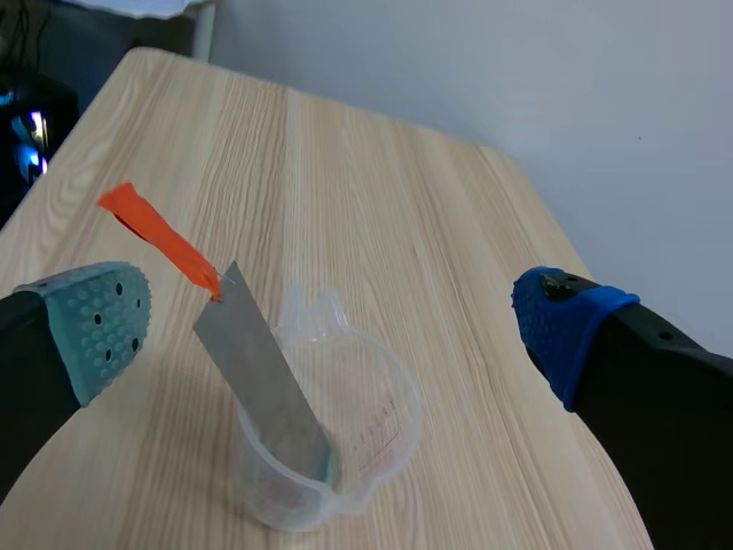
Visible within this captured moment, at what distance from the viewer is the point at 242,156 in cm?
48.8

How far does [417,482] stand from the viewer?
294mm

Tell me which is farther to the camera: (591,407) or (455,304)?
(455,304)

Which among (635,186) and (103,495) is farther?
(635,186)

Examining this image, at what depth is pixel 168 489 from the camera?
0.241m

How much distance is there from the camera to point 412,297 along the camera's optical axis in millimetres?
422

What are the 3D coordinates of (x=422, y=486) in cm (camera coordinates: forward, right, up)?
(29.3, 3.2, -14.1)

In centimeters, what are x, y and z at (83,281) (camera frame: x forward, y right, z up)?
(8.9, -5.8, -0.2)

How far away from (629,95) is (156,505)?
0.744 metres

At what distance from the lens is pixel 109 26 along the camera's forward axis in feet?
2.865

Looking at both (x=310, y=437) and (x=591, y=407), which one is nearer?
(x=591, y=407)

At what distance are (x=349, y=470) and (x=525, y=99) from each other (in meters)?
0.638

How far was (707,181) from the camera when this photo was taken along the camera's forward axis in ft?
2.160

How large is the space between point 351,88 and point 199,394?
68.2 cm

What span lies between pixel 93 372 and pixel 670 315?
90.5cm

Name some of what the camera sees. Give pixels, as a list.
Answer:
- grey metal strip (258, 367)
- orange tag (155, 235)

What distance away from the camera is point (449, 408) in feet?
1.136

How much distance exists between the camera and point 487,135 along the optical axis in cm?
76.1
